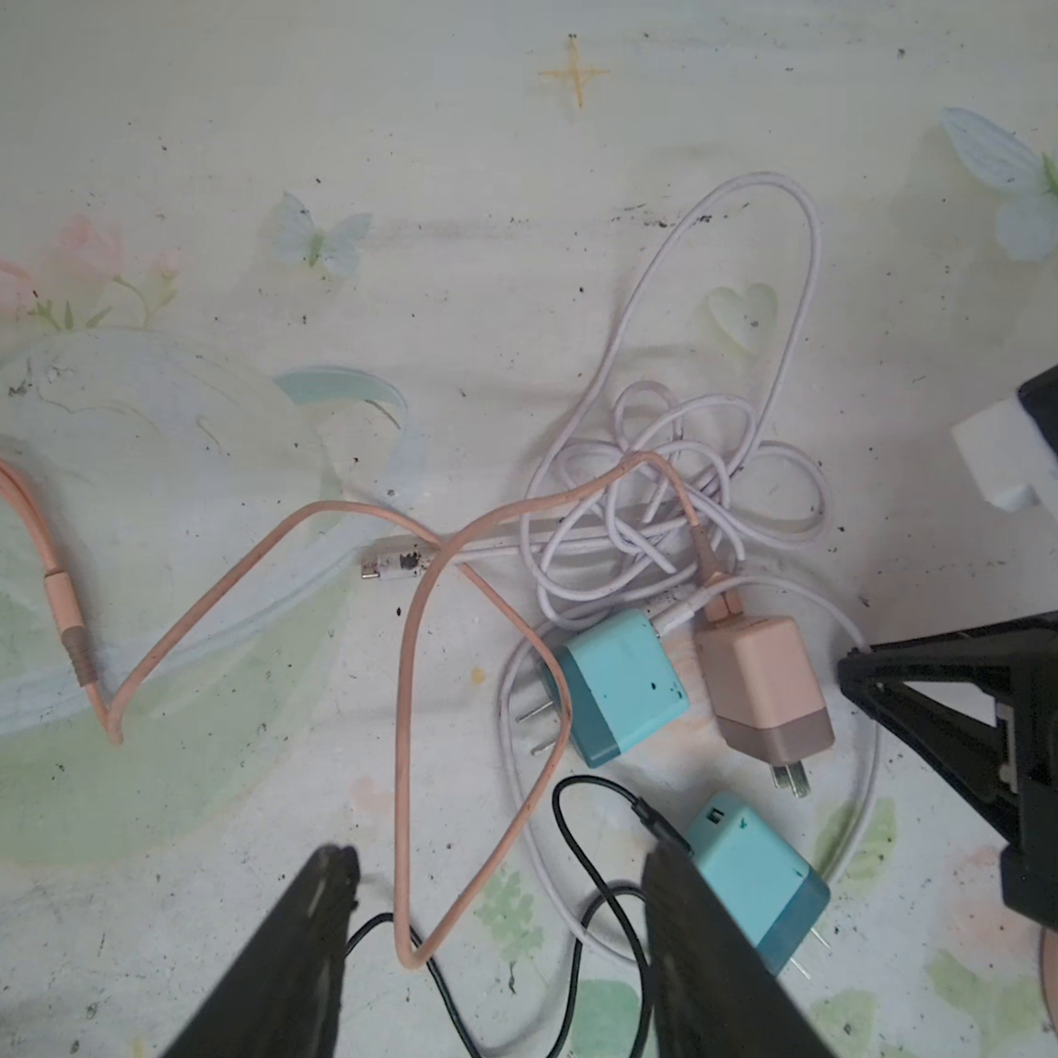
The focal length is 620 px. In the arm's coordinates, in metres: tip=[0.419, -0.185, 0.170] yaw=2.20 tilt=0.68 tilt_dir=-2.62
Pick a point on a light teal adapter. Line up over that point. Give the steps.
Light teal adapter: pixel (771, 889)
Going straight down, the gripper lands at: (459, 753)
Offset right in the picture ~ 0.113 m
Offset up in the picture ~ -0.042 m
Picture right, in the arm's axes = (cos(yaw), sin(yaw)) = (cos(2.20), sin(2.20)) = (-0.589, 0.808)
Picture up, in the arm's axes = (-sin(yaw), cos(yaw)) = (-0.808, -0.589)
Move = offset right * picture right + offset up * picture up = 0.113 * (-0.589, 0.808) + (-0.042) * (-0.808, -0.589) = (-0.033, 0.116) m
Target = tip + move = (0.419, -0.185) + (-0.033, 0.116) = (0.386, -0.069) m
Distance to move = sqrt((-0.033)**2 + 0.116**2) = 0.121 m
Lined up before the move (within 0.02 m)? 0.121 >= 0.02, so no
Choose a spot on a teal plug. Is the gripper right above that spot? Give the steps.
Teal plug: pixel (629, 694)
Going straight down, the gripper lands at: (459, 753)
Offset right in the picture ~ 0.062 m
Offset up in the picture ~ 0.022 m
Picture right, in the arm's axes = (cos(yaw), sin(yaw)) = (cos(2.20), sin(2.20)) = (-0.589, 0.808)
Picture up, in the arm's axes = (-sin(yaw), cos(yaw)) = (-0.808, -0.589)
Move = offset right * picture right + offset up * picture up = 0.062 * (-0.589, 0.808) + 0.022 * (-0.808, -0.589) = (-0.054, 0.037) m
Target = tip + move = (0.419, -0.185) + (-0.054, 0.037) = (0.365, -0.148) m
Distance to move = sqrt((-0.054)**2 + 0.037**2) = 0.065 m
Lined up (within 0.02 m)? 0.065 >= 0.02, so no
